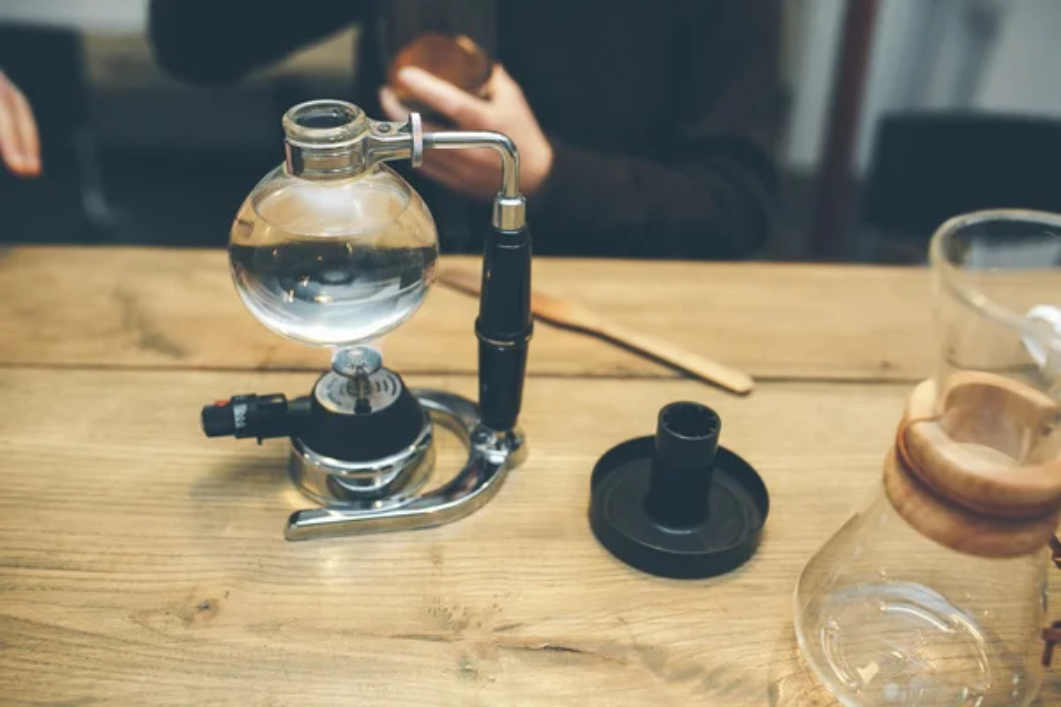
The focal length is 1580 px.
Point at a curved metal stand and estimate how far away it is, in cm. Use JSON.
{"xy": [427, 504], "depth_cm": 85.8}
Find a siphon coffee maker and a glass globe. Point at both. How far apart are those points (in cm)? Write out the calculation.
Siphon coffee maker: pixel (361, 292), depth ≈ 81.1 cm
Glass globe: pixel (331, 237), depth ≈ 80.0 cm
Gap in the image plane ≈ 3.1 cm
Depth gap = 81.1 − 80.0 = 1.1 cm
Straight-line distance = √(gap in the image plane² + depth gap²) = √(3.1² + 1.1²) = 3.3 cm
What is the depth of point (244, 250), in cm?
80.8
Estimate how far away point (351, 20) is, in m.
1.472
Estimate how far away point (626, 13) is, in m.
1.311
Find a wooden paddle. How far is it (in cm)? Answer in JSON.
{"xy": [612, 333], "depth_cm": 101.5}
